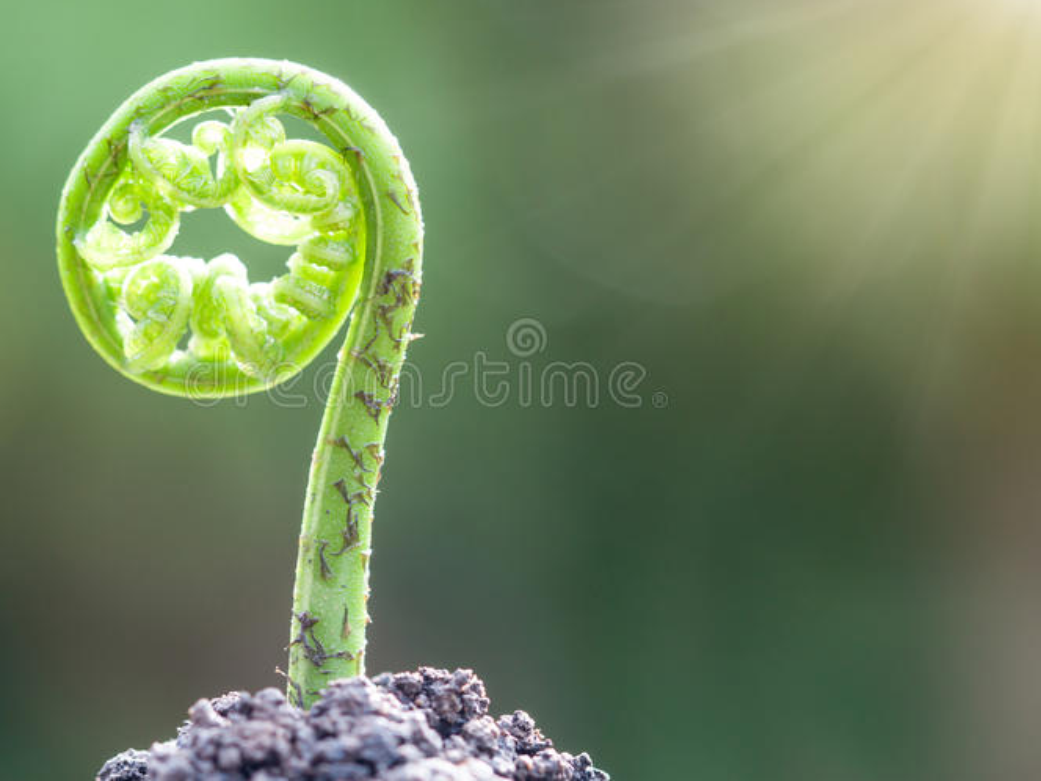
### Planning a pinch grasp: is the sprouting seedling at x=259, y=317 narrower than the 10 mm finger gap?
no

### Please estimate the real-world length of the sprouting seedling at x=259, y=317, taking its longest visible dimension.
52 mm

